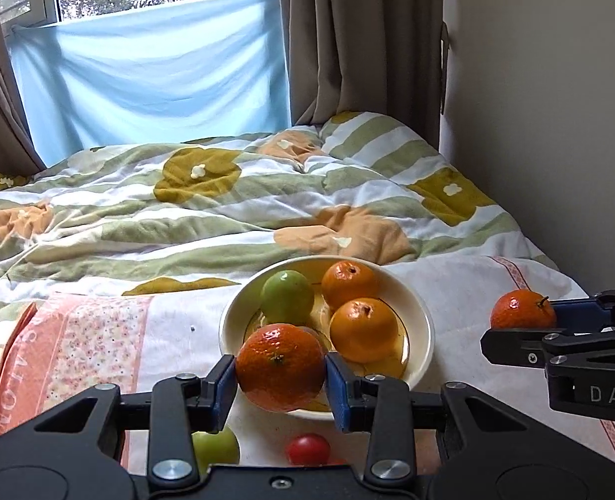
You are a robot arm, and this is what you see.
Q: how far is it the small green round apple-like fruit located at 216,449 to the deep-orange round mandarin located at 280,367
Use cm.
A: 15.0 centimeters.
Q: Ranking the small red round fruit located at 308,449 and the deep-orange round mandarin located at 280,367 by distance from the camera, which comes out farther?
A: The small red round fruit.
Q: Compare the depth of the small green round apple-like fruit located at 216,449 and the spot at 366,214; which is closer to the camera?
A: The small green round apple-like fruit located at 216,449.
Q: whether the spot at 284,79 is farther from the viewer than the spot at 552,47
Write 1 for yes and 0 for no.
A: 1
